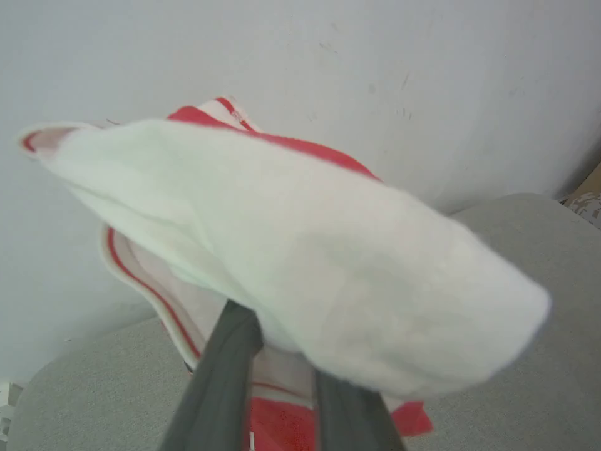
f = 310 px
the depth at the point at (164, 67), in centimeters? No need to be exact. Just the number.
33
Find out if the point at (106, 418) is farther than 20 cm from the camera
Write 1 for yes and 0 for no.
1
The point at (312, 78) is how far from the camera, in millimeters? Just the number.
399
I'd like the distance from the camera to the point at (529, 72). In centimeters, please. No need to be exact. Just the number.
52
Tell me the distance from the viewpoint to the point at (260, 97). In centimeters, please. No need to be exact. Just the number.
39
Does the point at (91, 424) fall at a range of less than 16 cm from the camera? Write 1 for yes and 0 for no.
0
